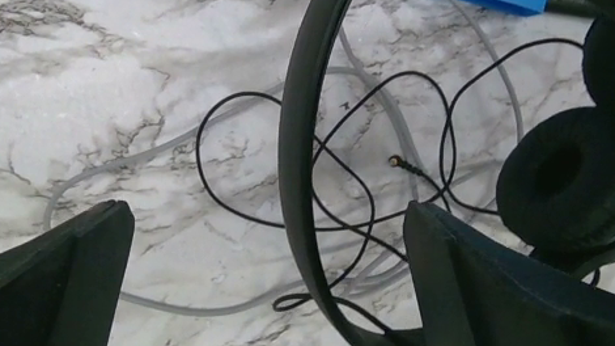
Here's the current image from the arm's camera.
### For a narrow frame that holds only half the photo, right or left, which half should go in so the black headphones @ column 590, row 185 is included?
right

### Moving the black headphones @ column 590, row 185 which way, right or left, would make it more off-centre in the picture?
right

